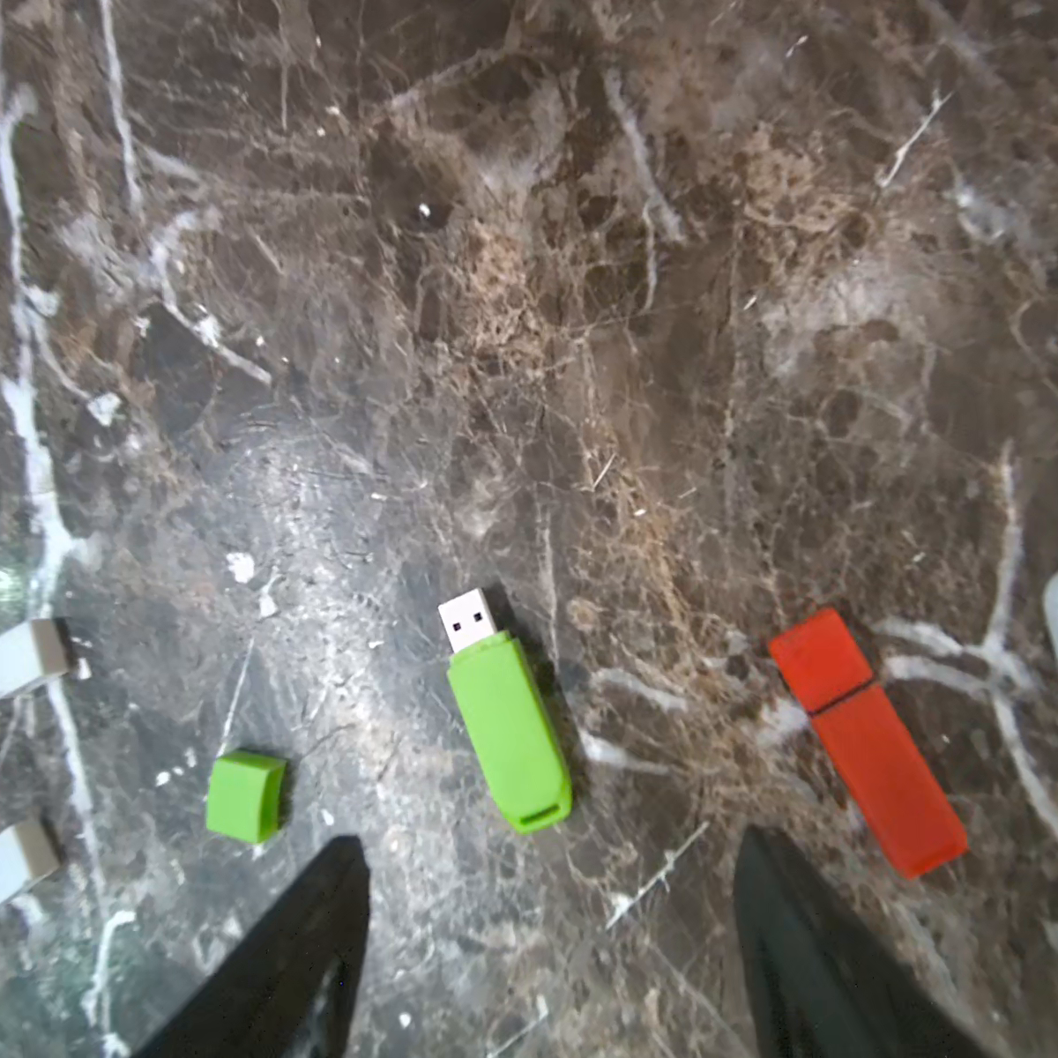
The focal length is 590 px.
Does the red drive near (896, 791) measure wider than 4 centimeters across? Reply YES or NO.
NO
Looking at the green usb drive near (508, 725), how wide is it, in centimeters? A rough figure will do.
Somewhere near 2 centimeters.
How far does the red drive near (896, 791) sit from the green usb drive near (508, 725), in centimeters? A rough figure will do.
Roughly 9 centimeters.
